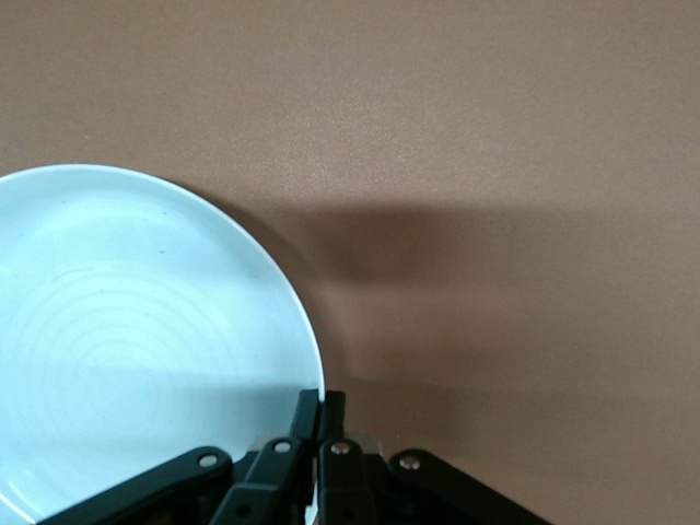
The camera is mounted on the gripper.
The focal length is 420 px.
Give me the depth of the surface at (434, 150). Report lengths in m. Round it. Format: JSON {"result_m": 0.15}
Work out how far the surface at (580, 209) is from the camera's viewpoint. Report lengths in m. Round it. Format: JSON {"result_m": 0.15}
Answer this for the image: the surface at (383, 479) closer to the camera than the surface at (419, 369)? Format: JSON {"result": true}
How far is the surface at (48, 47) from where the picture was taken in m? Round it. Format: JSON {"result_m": 0.16}
